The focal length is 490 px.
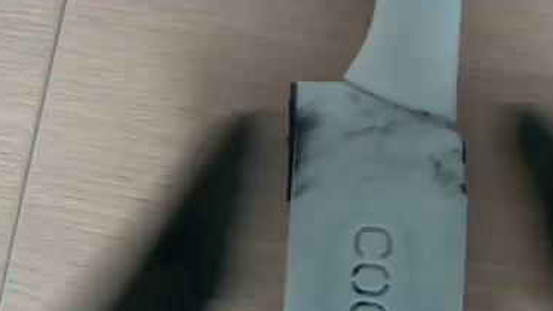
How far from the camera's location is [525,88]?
0.390ft

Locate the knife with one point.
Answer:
(378, 188)

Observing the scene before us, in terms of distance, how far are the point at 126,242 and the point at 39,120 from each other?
0.040 m

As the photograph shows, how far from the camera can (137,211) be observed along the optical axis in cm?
13.3

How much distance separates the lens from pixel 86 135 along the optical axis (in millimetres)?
136

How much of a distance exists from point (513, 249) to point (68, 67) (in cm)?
12.7

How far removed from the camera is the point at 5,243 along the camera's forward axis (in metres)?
0.137

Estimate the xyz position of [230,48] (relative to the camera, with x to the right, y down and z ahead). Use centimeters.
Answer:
(-1.2, -2.9, 13.2)

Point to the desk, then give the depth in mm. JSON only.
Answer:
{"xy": [33, 94], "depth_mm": 140}

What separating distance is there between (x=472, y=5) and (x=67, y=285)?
129mm

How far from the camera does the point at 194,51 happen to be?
13.3cm

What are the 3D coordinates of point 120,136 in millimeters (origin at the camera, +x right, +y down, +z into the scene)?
(-40, -5, 135)

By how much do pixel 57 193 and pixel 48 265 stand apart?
0.062 ft

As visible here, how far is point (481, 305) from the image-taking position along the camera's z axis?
118 millimetres

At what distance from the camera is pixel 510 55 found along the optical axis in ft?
0.393

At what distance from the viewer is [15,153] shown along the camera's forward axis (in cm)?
13.9
